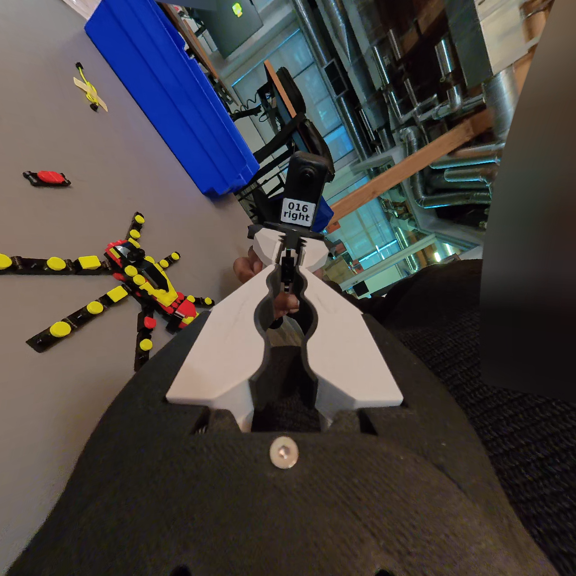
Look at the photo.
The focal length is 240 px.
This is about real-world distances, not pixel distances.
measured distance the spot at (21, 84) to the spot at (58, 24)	7.7 in
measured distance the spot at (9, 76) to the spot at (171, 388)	11.7 in
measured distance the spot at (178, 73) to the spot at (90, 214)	12.4 in
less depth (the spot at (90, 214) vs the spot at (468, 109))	the spot at (90, 214)
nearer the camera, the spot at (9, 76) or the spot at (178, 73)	the spot at (9, 76)
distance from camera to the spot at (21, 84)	7.7 in
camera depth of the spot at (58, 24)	11.6 in
